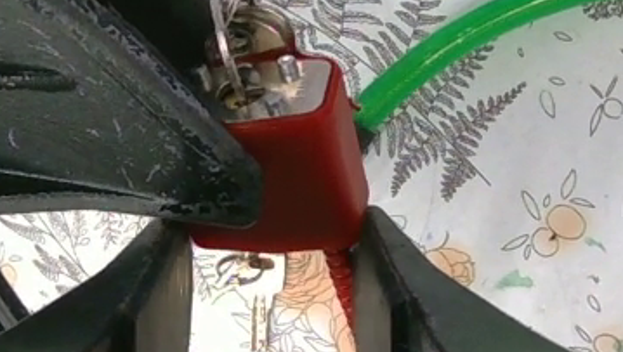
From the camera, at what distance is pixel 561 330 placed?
264mm

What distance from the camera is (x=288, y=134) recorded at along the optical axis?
120 millimetres

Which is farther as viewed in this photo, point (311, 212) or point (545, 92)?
point (545, 92)

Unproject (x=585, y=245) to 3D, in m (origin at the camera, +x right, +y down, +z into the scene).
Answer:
(0.092, 0.023, 0.260)

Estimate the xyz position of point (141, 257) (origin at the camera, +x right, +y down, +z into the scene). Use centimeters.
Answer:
(-2.6, 1.2, 11.3)

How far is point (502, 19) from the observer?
0.832 feet

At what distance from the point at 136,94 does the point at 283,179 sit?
0.092 ft

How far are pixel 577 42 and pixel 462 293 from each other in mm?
183

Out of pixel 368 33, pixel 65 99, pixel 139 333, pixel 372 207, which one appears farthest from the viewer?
pixel 368 33

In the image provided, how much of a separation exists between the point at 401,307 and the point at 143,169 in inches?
1.86

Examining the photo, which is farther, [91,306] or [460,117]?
[460,117]

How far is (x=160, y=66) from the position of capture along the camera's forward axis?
0.363 ft

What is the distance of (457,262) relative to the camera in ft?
0.90

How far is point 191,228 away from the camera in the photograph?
0.13 metres

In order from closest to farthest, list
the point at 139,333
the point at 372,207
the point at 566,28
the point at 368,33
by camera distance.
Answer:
the point at 139,333 < the point at 372,207 < the point at 566,28 < the point at 368,33

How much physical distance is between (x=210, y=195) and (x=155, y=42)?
2.6cm

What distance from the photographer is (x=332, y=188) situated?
4.88 inches

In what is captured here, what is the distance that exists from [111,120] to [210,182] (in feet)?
0.06

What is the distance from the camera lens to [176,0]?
120mm

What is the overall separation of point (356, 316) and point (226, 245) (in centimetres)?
2.7

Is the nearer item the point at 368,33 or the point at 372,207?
the point at 372,207

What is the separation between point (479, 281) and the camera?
0.27m

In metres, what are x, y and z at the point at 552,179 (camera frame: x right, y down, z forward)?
(0.083, 0.001, 0.262)
